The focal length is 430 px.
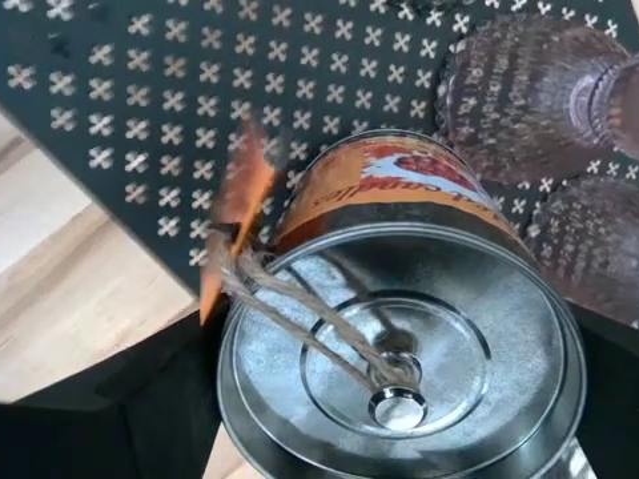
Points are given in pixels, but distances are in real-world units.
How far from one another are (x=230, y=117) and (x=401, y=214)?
99mm

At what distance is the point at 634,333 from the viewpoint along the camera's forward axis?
78mm

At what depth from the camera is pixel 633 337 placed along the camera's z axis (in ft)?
0.25

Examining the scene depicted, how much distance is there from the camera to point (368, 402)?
9.1 centimetres

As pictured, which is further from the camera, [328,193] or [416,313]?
[328,193]

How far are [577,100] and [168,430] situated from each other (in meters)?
0.14

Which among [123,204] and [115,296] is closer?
[123,204]

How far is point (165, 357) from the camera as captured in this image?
7.3 cm

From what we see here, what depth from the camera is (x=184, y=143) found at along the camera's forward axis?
15.8cm

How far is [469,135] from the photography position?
0.17 metres

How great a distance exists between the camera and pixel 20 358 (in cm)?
31.1

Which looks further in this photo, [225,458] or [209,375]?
[225,458]

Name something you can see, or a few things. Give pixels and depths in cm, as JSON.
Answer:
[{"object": "tray", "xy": [123, 120], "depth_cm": 15.3}, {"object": "metal holder", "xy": [404, 331], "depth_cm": 8.4}]

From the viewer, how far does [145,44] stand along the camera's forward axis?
14.7 centimetres

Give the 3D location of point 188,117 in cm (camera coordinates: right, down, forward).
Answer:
(-4.6, -4.3, 15.6)

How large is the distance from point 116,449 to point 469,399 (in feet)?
0.22

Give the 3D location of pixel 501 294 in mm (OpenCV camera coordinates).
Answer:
(35, 11, 81)

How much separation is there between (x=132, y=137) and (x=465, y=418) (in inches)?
5.41
